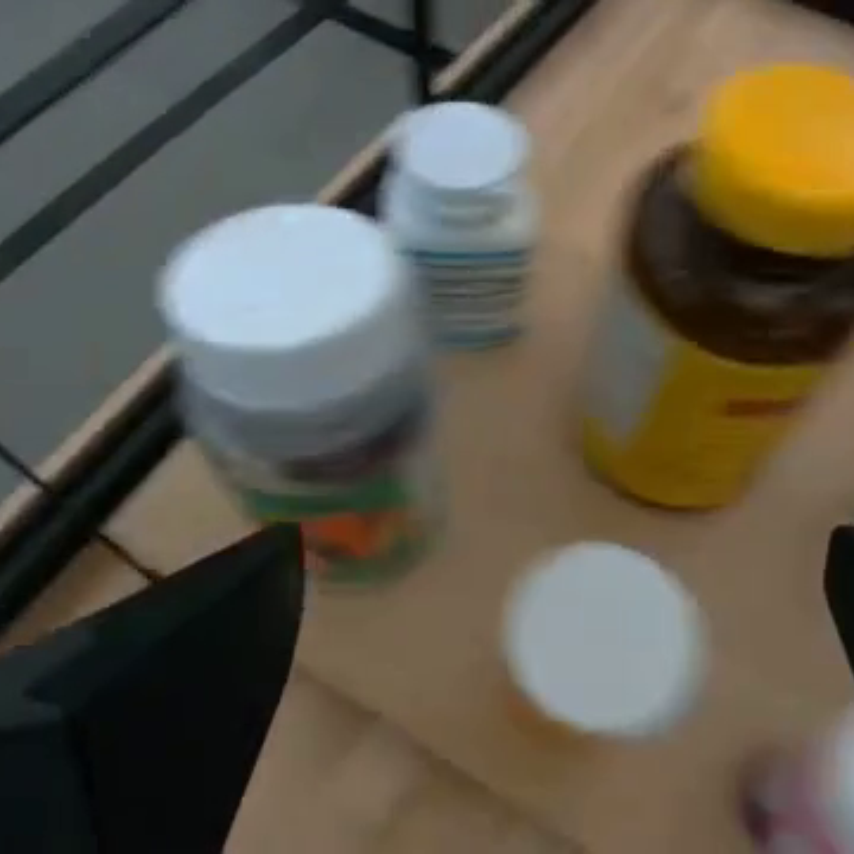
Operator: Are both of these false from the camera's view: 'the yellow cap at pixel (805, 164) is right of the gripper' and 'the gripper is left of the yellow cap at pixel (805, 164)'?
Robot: No.
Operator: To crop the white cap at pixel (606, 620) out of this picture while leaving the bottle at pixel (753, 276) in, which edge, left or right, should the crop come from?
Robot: Left.
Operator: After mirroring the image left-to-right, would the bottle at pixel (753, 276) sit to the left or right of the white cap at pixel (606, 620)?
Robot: Left.
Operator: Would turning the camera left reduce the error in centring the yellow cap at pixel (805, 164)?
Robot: No.
